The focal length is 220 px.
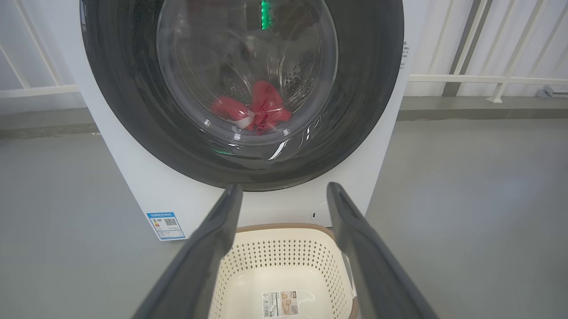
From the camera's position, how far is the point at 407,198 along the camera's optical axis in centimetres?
75.3

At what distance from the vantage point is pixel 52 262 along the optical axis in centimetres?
58.1

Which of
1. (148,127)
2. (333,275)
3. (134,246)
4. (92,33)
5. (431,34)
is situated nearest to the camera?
(92,33)

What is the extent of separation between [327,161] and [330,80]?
155 millimetres

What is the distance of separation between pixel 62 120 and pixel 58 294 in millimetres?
863

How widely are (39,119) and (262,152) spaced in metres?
1.28

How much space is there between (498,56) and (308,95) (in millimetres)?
1503

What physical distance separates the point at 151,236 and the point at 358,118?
2.207 feet

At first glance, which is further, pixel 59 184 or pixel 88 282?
pixel 59 184

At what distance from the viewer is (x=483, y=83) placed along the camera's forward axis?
4.286 ft

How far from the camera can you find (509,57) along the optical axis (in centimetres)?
120.5

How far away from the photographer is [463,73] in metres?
1.29

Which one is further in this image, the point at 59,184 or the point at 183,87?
the point at 59,184

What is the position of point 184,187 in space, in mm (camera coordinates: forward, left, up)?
(511, 228, -73)

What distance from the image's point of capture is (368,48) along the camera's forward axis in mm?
338

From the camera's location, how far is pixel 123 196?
0.78 meters

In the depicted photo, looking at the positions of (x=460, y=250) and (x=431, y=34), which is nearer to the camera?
(x=460, y=250)

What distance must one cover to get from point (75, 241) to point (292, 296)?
66.7 cm

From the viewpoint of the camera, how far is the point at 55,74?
0.89 m

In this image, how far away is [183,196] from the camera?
53.0cm

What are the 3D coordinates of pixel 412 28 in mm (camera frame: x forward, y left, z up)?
(356, -219, 216)

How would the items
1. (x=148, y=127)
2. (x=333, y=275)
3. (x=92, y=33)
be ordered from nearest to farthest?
(x=92, y=33) < (x=148, y=127) < (x=333, y=275)

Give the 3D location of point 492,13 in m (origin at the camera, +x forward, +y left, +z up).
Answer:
(1.081, -1.120, 0.766)
